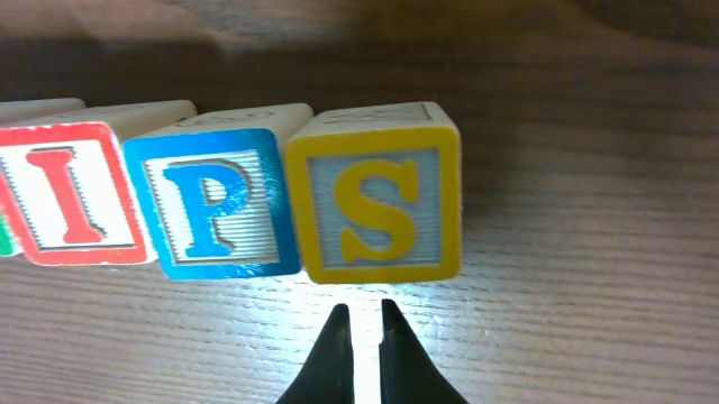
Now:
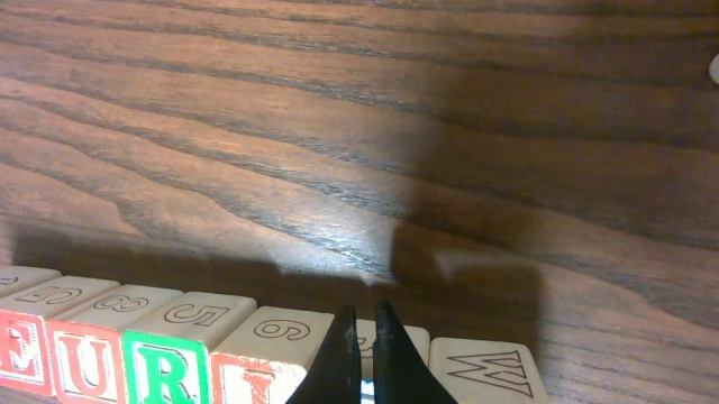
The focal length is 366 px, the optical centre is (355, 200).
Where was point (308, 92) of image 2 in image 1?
out of view
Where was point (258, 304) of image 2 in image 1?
[88, 105]
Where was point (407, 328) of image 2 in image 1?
[284, 102]
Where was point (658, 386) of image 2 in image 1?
[590, 131]
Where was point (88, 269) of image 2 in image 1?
out of view
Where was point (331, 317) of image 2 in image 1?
[183, 102]
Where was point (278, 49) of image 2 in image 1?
out of view
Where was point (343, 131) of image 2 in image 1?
out of view
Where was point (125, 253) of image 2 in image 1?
out of view
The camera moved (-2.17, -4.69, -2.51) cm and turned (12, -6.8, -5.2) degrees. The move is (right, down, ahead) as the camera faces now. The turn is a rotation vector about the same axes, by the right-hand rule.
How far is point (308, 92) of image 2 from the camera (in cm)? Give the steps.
In image 1: out of view, so can't triangulate
Depth ≈ 11.5 cm
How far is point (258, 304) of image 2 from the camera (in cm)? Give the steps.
In image 1: (88, 105)
Lens distortion: small
Corrected for the turn = (88, 105) rotated by (-12, 6.8, 5.2) degrees = (163, 168)
Disparity in y = 168 - 304 = -136 px
Pixels from centre = 168 - 200 = -32 px
Depth = (focal length * move down - pixels from centre * move ahead) / disparity = (366 * (-4.69) - (-32) * (-2.51)) / (-136) = (-1716.54 - 80.32) / (-136) = -1796.86 / (-136) = 13.2 cm
